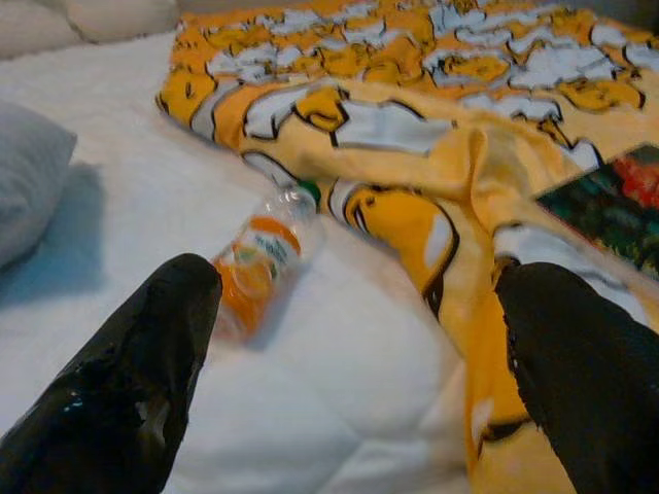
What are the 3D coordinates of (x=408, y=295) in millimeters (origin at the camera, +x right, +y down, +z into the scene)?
(64, 38, 331)

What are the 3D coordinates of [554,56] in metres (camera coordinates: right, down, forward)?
(0.376, -0.314, 0.698)

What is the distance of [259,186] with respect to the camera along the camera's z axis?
476 mm

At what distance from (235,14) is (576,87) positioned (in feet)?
3.083

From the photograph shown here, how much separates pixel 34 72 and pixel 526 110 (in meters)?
1.045

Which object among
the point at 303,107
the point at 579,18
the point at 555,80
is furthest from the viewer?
the point at 579,18

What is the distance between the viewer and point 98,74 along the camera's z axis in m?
0.912

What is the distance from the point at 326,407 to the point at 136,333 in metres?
0.240

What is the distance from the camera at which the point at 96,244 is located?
0.422 m

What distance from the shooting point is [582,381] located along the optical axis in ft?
0.232

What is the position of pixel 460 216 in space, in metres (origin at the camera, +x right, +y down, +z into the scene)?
(0.105, -0.024, 0.334)

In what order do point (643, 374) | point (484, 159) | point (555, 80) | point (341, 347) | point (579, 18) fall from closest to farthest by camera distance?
point (643, 374) < point (341, 347) < point (484, 159) < point (555, 80) < point (579, 18)

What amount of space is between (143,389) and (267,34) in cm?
106.4

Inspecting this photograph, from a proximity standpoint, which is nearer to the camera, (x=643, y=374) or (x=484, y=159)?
(x=643, y=374)

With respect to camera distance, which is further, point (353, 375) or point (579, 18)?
point (579, 18)

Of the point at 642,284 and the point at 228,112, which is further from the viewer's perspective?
the point at 228,112

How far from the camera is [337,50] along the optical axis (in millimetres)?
837

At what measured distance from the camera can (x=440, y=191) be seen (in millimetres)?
356

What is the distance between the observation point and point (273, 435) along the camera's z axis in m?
0.280

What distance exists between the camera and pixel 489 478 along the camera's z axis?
243mm

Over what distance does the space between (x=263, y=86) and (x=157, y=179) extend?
0.174 m

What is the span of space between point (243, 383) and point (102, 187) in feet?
1.124

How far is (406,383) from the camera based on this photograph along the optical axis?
0.292 metres
